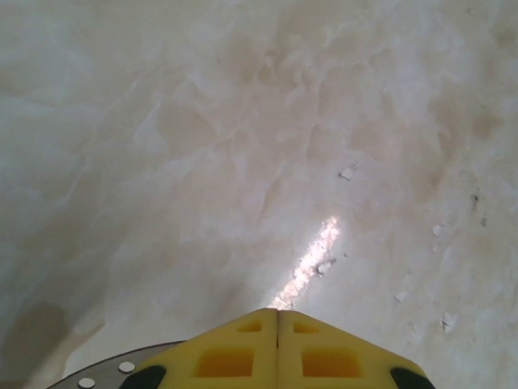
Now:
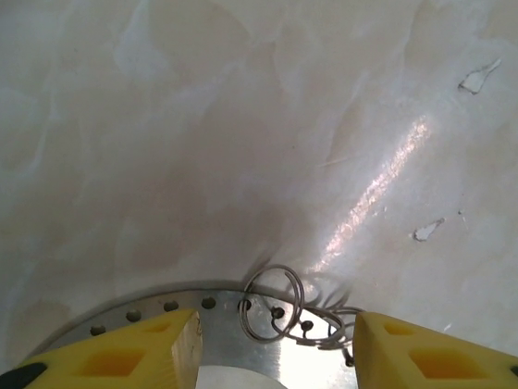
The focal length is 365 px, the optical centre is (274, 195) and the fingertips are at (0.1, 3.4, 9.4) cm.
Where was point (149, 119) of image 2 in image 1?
[149, 177]
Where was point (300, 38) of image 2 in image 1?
[246, 138]
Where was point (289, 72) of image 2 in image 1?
[239, 156]
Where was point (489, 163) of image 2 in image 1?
[361, 223]
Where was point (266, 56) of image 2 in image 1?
[226, 146]
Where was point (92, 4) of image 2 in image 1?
[125, 106]
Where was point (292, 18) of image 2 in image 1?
[242, 127]
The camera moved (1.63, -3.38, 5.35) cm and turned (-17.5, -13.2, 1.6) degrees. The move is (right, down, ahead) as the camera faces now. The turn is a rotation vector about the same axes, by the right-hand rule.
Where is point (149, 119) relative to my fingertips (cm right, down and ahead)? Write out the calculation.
Match in image 1: (149, 177)
Lens distortion: small
Corrected for the turn = (149, 177) rotated by (17.5, 13.2, -1.6) degrees = (231, 66)
Shift in x = 231 - 149 = 82 px
Pixels from centre = 231 - 274 = -43 px
Depth = (focal length × move right - pixels from centre × move ahead) / shift = (365 × 1.63 - (-43) × 5.35) / 82 = (594.95 - (-230.05)) / 82 = 825 / 82 = 10.1 cm
Right of the camera = (x - centre x) × depth / focal length = (149 - 274) × 10.1 / 365 = -3.5 cm
Down from the camera = (y - centre y) × depth / focal length = (119 - 195) × 10.1 / 365 = -2.1 cm
From the fingertips = (right, down, depth) - fingertips = (-3.5, -2.1, 10.1) - (0.1, 3.4, 9.4) = (-3.6, -5.5, 0.7) cm
Is that point where the fingertips would close? no
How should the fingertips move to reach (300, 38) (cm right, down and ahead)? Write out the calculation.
Match in image 1: (246, 138)
Lens distortion: small
Corrected for the turn = (246, 138) rotated by (17.5, 13.2, -1.6) degrees = (329, 12)
Shift in x = 329 - 300 = 29 px
Pixels from centre = 329 - 274 = 55 px
Depth = (focal length × move right - pixels from centre × move ahead) / shift = (365 × 1.63 - 55 × 5.35) / 29 = (594.95 - 294.25) / 29 = 300.7 / 29 = 10.4 cm
Right of the camera = (x - centre x) × depth / focal length = (300 - 274) × 10.4 / 365 = 0.7 cm
Down from the camera = (y - centre y) × depth / focal length = (38 - 195) × 10.4 / 365 = -4.5 cm
From the fingertips = (right, down, depth) - fingertips = (0.7, -4.5, 10.4) - (0.1, 3.4, 9.4) = (0.6, -7.9, 1.0) cm
Is that point where the fingertips would close? no
